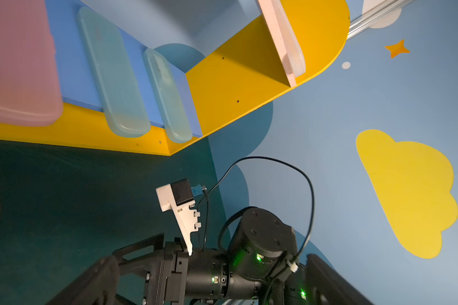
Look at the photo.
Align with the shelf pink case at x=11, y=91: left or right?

With respect to the fingers, the shelf pink case at x=11, y=91 is located on the left.

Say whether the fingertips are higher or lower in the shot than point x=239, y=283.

In the shot, the fingertips appear higher than point x=239, y=283.

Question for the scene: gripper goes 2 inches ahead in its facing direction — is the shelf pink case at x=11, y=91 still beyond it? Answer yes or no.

yes

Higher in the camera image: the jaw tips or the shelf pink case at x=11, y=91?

In the camera image, the shelf pink case at x=11, y=91 appears higher than the jaw tips.

